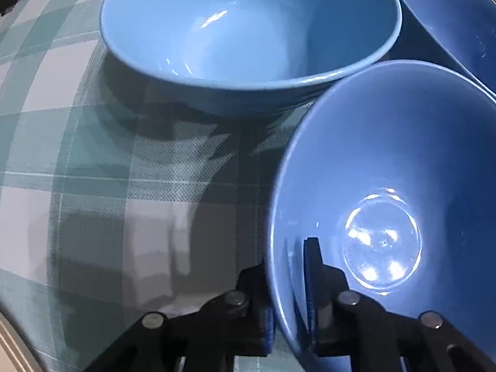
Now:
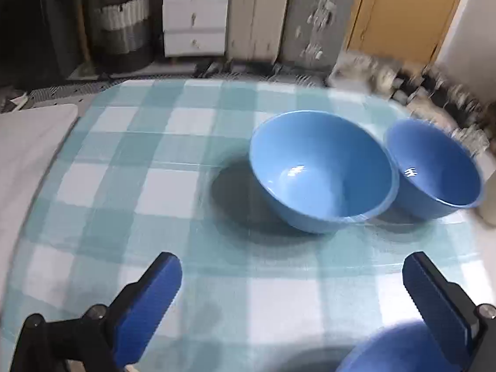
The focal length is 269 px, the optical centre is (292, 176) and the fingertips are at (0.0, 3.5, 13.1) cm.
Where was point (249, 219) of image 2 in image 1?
[146, 102]
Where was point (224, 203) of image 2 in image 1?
[115, 82]
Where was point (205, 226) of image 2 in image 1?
[85, 116]
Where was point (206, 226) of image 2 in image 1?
[86, 116]
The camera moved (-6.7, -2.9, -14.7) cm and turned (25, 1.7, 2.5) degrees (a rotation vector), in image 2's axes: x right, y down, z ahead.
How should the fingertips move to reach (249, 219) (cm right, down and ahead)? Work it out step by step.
Match in image 1: (146, 102)
Lens distortion: too large to triangulate
Depth: about 32.8 cm
Right of the camera: about -5.3 cm
Down from the camera: about 5.4 cm
From the fingertips = (right, down, depth) - fingertips = (-5.3, 5.4, 32.8) - (0.0, 3.5, 13.1) = (-5.3, 1.9, 19.7) cm
If I closed now, would that point be between the fingertips? no
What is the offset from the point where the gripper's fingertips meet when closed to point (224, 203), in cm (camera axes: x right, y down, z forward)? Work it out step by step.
Match in image 1: (115, 82)
Lens distortion: too large to triangulate
Depth: about 33.6 cm
Right of the camera: about -8.6 cm
Down from the camera: about 3.6 cm
From the fingertips = (right, down, depth) - fingertips = (-8.6, 3.6, 33.6) - (0.0, 3.5, 13.1) = (-8.6, 0.1, 20.5) cm
If I closed now, would that point be between the fingertips? no
